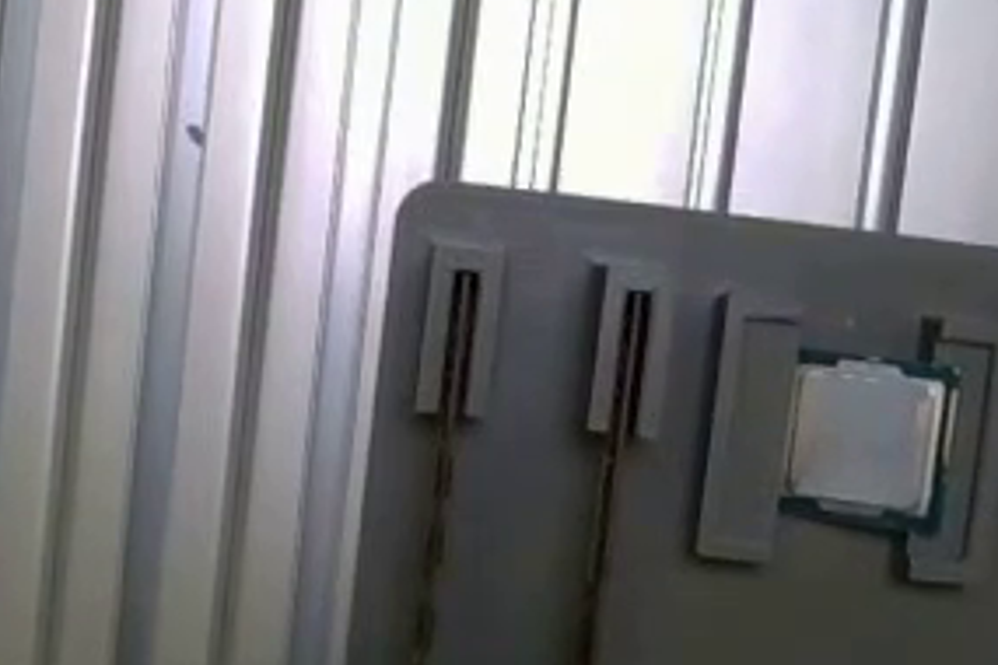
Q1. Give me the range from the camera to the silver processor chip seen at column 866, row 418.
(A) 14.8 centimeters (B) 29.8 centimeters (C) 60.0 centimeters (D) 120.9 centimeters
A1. B

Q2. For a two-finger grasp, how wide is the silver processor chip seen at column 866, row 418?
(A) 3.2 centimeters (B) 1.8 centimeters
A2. A

